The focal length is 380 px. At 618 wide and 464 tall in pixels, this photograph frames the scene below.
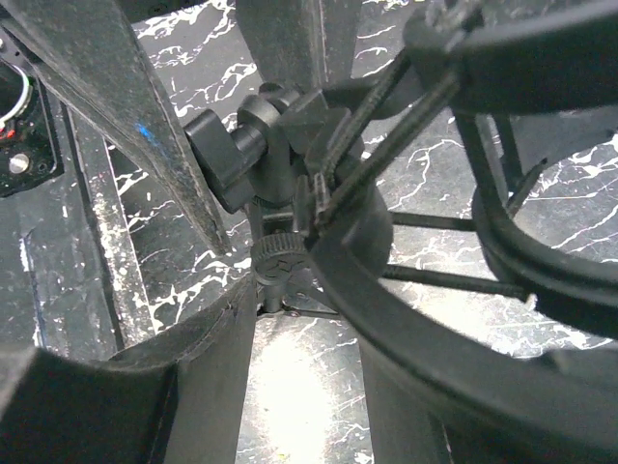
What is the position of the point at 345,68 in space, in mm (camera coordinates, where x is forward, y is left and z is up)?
(102, -10, 45)

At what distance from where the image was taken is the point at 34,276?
33.6 cm

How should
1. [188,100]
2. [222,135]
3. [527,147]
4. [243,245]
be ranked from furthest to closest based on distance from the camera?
[188,100]
[243,245]
[222,135]
[527,147]

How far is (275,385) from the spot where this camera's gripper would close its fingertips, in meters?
0.164

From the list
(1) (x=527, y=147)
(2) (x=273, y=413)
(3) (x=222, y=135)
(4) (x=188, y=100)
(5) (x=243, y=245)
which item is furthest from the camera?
(4) (x=188, y=100)

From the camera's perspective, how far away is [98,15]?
6.6 cm

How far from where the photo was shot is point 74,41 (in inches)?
2.63

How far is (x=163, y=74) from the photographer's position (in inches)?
14.28

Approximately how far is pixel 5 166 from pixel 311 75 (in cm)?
39.5

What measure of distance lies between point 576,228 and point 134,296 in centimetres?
35.2

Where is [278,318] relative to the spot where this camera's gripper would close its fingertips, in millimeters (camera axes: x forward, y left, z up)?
(144, 22, -44)

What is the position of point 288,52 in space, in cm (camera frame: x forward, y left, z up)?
(9.6, 0.5, 4.7)

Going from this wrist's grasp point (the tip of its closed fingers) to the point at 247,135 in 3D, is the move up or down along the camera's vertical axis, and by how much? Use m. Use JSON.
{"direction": "up", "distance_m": 0.046}

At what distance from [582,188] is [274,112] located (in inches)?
11.01

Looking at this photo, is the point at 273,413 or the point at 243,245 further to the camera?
the point at 243,245

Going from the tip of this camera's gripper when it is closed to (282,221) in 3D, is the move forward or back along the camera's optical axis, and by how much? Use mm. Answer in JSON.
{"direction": "back", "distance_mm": 24}

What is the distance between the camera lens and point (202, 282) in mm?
310

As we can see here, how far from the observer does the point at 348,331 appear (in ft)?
0.930

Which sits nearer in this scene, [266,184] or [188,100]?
[266,184]

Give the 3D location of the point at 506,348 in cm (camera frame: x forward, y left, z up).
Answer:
(26.4, -13.8, -7.9)

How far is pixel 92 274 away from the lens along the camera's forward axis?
13.06 inches

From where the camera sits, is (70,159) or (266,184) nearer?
(266,184)

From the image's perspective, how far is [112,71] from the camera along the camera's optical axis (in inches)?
2.87

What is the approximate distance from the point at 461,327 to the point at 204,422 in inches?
9.28

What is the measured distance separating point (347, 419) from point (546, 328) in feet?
0.505

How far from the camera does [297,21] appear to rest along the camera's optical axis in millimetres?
88

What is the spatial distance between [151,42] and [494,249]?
412 mm
